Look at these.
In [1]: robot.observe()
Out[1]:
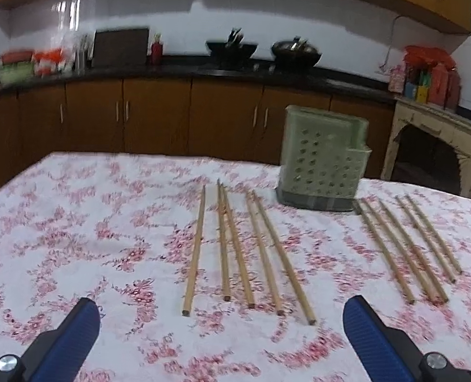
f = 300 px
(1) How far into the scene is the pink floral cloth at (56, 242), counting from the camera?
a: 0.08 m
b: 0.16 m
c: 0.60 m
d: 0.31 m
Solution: d
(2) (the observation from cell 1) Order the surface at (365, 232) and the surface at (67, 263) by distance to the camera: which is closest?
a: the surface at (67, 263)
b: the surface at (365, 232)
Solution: a
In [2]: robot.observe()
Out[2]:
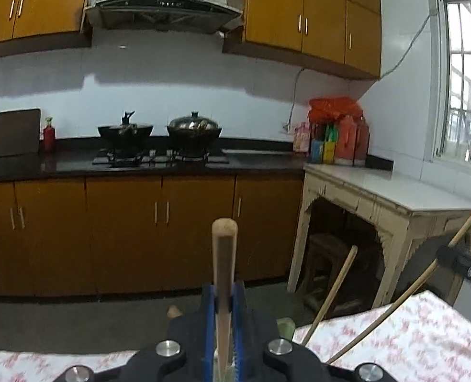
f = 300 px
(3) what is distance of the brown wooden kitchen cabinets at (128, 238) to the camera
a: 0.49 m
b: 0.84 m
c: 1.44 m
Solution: c
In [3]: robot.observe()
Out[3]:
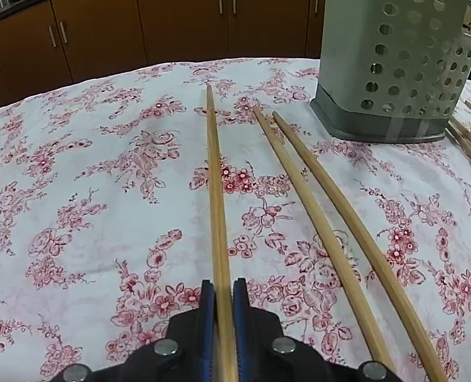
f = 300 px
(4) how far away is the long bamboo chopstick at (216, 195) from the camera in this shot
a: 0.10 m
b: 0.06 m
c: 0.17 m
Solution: c
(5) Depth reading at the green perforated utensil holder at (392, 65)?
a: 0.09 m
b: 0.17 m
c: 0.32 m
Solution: b
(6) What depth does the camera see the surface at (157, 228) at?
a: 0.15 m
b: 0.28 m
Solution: a
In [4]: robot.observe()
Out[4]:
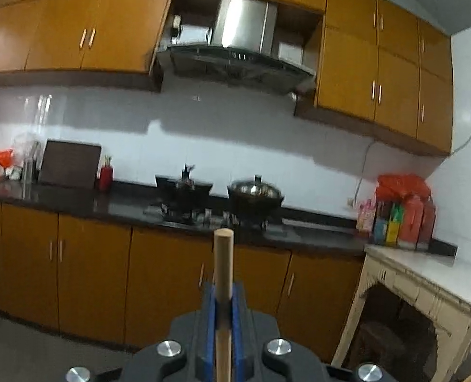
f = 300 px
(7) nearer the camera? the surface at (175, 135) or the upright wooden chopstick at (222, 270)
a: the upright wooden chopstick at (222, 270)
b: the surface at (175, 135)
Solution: a
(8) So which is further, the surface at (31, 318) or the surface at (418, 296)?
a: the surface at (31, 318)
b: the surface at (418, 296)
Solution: a
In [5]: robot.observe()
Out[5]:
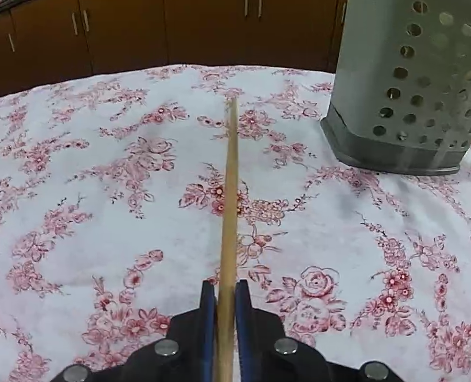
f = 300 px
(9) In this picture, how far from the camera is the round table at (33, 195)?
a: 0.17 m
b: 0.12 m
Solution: a
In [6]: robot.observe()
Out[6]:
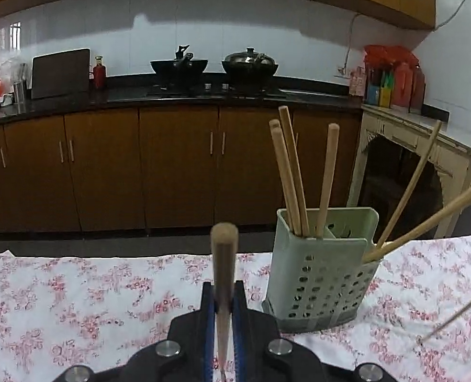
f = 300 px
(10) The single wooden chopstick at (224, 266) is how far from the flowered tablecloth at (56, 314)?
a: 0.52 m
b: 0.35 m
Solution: b
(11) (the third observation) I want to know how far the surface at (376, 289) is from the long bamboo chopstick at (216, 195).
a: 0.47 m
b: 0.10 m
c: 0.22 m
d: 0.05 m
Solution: b
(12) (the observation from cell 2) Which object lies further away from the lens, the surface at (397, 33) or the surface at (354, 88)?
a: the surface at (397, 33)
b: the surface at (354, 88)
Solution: b
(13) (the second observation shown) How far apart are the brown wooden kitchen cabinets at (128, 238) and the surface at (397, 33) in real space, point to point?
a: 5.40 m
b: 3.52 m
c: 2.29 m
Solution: c
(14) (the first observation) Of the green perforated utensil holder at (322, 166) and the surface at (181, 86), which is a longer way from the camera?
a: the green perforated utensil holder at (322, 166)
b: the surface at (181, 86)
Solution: b
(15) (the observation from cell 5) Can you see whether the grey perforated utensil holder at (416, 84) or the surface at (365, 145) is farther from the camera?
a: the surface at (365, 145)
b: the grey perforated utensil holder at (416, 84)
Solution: a
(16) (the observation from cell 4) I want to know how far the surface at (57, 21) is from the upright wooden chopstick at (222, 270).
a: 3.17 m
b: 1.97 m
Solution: b
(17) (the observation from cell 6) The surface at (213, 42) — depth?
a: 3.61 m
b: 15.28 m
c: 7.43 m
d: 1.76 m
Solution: d
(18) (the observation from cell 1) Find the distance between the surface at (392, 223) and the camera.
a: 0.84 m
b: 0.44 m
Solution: b
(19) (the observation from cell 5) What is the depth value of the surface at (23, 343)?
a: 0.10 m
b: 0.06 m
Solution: a
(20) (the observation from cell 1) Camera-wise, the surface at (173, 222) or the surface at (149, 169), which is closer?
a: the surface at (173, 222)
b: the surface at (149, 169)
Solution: a
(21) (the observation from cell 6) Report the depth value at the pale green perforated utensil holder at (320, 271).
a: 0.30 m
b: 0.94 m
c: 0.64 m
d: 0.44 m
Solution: a
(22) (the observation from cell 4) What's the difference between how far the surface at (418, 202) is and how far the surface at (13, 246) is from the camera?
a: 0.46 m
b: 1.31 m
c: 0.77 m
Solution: a
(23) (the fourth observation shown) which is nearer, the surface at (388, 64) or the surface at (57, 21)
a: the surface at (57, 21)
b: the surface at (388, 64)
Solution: a
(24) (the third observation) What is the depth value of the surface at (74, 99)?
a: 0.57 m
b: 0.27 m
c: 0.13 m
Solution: b
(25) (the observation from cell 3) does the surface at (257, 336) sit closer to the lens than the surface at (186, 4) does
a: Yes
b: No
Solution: a
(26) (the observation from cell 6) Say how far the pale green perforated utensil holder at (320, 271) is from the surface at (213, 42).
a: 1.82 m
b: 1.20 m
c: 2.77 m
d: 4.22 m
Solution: a
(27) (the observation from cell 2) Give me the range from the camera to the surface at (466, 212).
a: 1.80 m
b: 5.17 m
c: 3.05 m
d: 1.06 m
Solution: d
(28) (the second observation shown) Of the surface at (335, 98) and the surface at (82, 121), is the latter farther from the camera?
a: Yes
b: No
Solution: b
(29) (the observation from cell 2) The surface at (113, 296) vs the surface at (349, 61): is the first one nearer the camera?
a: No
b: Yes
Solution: b
